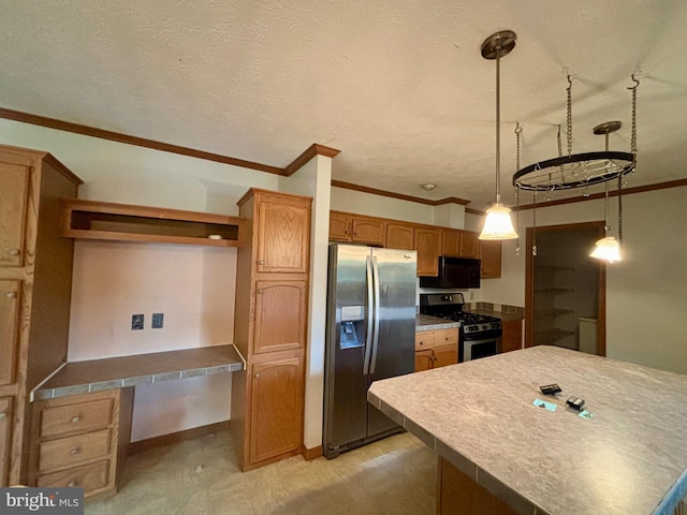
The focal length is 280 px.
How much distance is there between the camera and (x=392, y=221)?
128 inches

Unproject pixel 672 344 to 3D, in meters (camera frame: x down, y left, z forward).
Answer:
(0.89, -3.34, 2.83)

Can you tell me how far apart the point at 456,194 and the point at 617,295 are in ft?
7.04

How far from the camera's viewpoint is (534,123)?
1.86 m

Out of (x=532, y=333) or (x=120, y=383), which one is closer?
(x=120, y=383)

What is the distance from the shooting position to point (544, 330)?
4.50 meters

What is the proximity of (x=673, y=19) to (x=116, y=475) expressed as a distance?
145 inches

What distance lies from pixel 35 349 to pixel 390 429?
259 cm

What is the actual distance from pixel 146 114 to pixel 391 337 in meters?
2.49

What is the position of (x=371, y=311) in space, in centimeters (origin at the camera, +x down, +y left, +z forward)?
(46, -24, 236)

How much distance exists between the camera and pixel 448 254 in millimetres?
3691

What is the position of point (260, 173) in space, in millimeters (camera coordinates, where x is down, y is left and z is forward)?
(-820, 810, 2713)

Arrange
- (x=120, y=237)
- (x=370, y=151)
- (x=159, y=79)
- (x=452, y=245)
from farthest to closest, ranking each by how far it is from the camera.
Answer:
(x=452, y=245) → (x=370, y=151) → (x=120, y=237) → (x=159, y=79)

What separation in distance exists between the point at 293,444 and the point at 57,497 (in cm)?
136

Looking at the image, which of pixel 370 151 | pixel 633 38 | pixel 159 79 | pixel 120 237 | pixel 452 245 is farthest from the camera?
pixel 452 245

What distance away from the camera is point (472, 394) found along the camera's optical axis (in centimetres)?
131

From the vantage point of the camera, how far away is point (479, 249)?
4.01 meters

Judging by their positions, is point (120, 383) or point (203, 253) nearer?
point (120, 383)

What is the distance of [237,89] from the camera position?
1580mm

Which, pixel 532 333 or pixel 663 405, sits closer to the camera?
pixel 663 405

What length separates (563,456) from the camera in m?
0.88

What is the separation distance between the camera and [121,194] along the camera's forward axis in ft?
7.22

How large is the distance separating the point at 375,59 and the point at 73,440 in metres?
2.74
